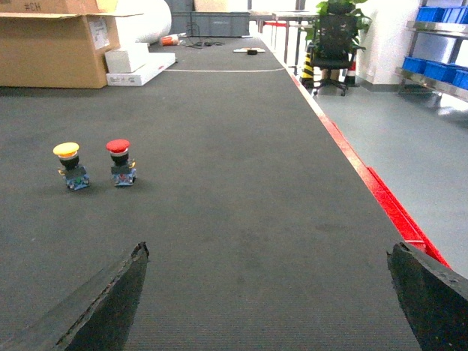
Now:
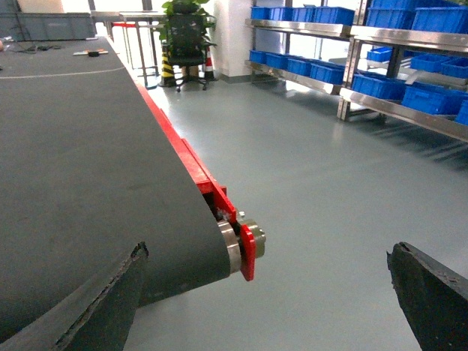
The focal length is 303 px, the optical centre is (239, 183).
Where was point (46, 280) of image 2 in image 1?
[240, 341]
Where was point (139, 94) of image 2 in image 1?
[304, 101]
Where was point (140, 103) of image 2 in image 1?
[308, 112]
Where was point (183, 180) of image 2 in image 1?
[387, 232]
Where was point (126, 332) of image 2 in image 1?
on the gripper
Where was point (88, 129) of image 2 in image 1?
[258, 136]
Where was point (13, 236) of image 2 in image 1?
[200, 262]
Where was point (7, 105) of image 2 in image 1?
[183, 98]
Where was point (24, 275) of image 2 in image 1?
[216, 324]
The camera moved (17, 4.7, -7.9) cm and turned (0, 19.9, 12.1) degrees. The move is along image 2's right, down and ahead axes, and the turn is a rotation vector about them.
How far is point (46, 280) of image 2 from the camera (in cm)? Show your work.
In image 1: (240, 341)
Lens distortion: small
Corrected for the turn = (240, 341) rotated by (0, -19.9, -12.1) degrees = (167, 355)
Shift in x = 167 − 46 = 121 px
Pixels from centre = 167 − 239 = -72 px
Depth = (focal length × move right − pixels from centre × move ahead) / shift = (303 × 17 − (-72) × (-7.9)) / 121 = (5151 − 568.8) / 121 = 4582.2 / 121 = 37.9 cm
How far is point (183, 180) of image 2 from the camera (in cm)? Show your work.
In image 1: (387, 232)
Lens distortion: small
Corrected for the turn = (387, 232) rotated by (0, -19.9, -12.1) degrees = (278, 209)
Shift in x = 278 − 183 = 95 px
Pixels from centre = 278 − 239 = 39 px
Depth = (focal length × move right − pixels from centre × move ahead) / shift = (303 × 17 − 39 × (-7.9)) / 95 = (5151 − (-308.1)) / 95 = 5459.1 / 95 = 57.5 cm
